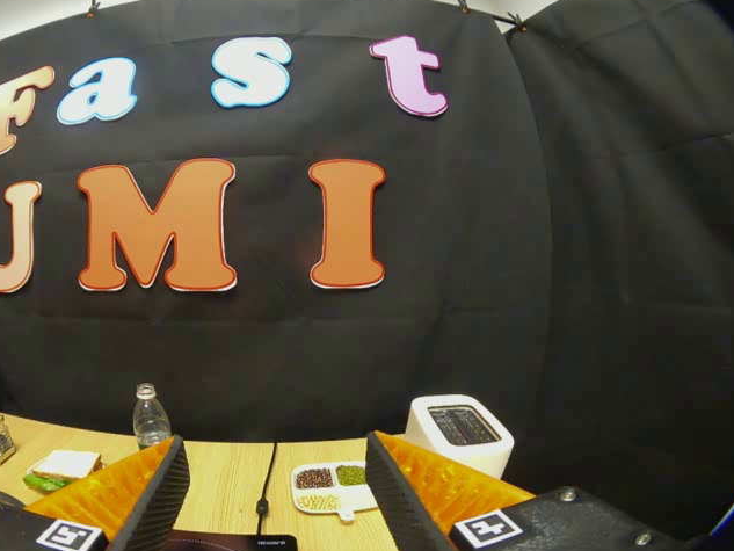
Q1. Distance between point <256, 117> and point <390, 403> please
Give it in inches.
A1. 30.5 in.

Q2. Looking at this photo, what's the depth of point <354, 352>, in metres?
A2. 0.770 m.

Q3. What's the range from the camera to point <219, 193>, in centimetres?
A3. 70.0 cm.

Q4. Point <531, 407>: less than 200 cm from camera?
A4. Yes.

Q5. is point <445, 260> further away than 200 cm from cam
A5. No.

